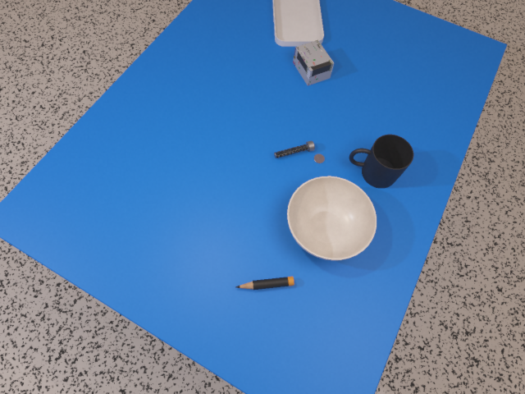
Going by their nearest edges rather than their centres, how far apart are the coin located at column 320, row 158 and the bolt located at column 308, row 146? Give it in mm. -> 11mm
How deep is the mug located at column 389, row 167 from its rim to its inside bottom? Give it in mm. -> 92mm
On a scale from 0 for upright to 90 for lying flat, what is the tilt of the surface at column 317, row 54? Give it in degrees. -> 90°
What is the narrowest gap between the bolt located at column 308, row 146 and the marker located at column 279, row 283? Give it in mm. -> 276mm
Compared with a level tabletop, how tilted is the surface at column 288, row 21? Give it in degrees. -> 0°
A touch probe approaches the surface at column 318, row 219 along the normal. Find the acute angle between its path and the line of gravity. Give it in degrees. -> 0°
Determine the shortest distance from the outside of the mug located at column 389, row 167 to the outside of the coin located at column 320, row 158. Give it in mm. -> 62mm
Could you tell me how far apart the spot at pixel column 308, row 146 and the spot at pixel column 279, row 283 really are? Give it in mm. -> 329mm
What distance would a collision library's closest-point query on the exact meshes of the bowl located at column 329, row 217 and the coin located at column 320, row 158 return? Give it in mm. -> 86mm
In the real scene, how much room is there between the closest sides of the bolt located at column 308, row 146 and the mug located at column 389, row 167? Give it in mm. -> 85mm
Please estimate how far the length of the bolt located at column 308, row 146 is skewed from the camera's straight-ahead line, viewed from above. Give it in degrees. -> 68°
